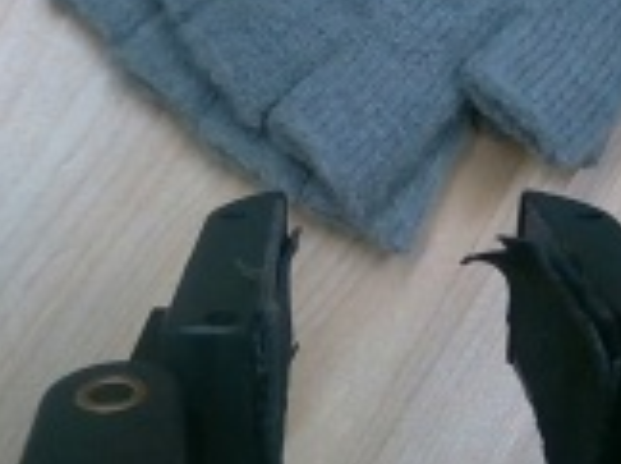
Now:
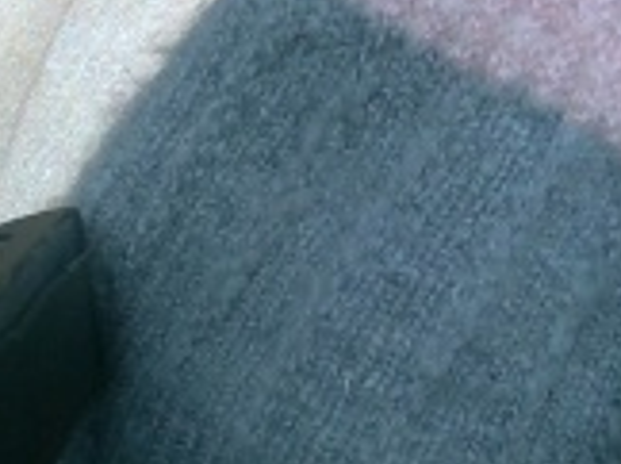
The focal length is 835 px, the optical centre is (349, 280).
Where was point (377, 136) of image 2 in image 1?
out of view
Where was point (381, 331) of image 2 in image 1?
out of view
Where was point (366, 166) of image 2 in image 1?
out of view
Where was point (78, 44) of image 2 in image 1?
out of view
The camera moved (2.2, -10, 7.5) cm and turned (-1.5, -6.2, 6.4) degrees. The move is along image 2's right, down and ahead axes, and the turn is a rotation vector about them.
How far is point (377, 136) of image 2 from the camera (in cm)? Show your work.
Same point in image 1: out of view, so can't triangulate
Estimated depth ≈ 9.6 cm
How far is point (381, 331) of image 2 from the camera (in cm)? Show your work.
Same point in image 1: out of view, so can't triangulate
Estimated depth ≈ 9.2 cm
